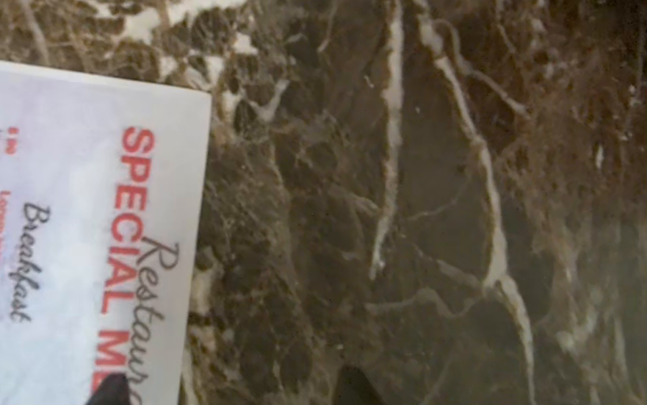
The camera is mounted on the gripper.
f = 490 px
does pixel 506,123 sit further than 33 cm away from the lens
no

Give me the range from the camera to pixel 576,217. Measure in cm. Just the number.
19.7

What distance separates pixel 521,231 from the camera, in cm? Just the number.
18.6

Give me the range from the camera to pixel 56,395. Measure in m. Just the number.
0.124

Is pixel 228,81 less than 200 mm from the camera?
yes

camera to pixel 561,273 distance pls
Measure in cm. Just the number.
19.6

